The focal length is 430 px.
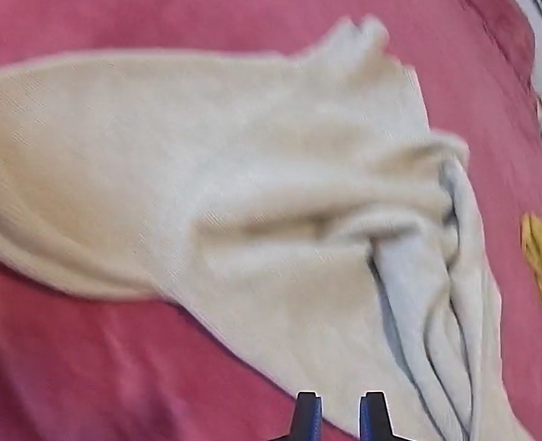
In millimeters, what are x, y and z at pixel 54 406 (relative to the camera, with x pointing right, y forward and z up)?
(-108, 173, -83)

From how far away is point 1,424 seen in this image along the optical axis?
0.503 ft

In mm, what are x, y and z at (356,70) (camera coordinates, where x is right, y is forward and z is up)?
(87, 442, 165)

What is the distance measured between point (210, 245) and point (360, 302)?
0.140 metres

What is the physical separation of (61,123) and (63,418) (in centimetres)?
15.5

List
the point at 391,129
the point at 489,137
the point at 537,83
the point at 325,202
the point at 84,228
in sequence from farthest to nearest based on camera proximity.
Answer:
the point at 537,83 → the point at 489,137 → the point at 391,129 → the point at 325,202 → the point at 84,228

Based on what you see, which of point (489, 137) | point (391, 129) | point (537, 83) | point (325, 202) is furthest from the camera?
point (537, 83)

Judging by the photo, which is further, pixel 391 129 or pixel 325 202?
pixel 391 129

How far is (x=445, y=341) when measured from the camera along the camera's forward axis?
346mm

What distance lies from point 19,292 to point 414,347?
11.58 inches

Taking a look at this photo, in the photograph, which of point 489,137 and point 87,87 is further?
point 489,137

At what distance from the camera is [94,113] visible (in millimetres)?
233

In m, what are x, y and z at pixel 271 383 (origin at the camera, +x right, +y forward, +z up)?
(-0.001, 0.253, -0.100)

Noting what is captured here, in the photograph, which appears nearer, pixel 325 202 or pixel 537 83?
pixel 325 202

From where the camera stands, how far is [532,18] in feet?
4.846

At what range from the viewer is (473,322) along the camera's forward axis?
15.81 inches

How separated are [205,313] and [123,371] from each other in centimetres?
5.6

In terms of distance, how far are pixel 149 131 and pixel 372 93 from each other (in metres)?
0.294

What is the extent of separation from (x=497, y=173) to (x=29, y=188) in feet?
2.491

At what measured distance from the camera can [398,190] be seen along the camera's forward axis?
1.178 ft

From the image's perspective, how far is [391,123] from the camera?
1.490 feet

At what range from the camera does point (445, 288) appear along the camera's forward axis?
13.38 inches

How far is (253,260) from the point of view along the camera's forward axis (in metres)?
0.254
